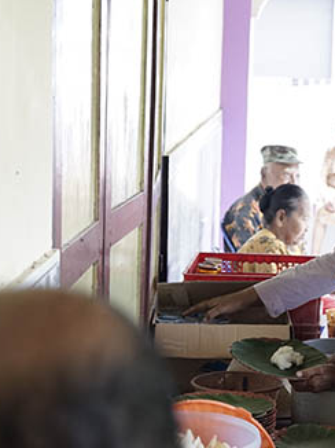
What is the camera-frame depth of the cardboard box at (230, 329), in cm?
277.0
